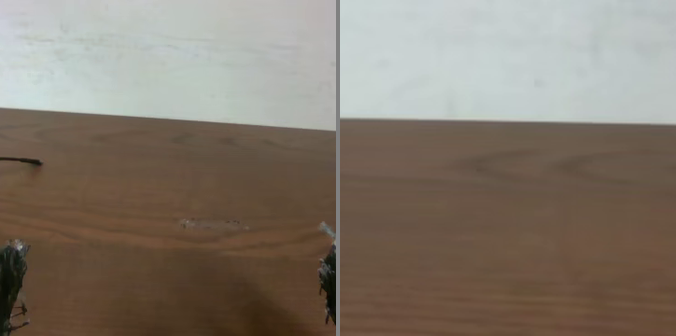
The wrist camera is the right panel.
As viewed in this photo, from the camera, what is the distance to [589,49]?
0.589 metres

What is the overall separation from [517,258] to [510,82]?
0.803 feet

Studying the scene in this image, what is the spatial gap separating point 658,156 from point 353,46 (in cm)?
31.3

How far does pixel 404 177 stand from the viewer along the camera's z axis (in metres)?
0.513

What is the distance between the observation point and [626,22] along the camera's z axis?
575mm

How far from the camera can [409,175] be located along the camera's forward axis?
20.34 inches

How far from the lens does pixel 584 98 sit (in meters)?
0.612

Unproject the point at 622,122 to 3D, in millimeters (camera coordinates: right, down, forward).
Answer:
(122, -47, 623)

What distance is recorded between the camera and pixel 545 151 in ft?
1.840

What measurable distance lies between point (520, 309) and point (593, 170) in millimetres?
202

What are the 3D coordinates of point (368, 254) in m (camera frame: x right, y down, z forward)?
(-0.096, 0.061, 0.413)

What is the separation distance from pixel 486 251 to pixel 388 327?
0.314ft

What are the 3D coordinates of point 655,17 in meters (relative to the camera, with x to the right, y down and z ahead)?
(0.143, -0.145, 0.574)

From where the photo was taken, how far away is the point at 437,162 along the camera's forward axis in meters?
0.538

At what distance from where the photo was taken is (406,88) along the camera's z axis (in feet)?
1.994

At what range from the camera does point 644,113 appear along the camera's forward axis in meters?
0.619

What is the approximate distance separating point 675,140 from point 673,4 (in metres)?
0.131
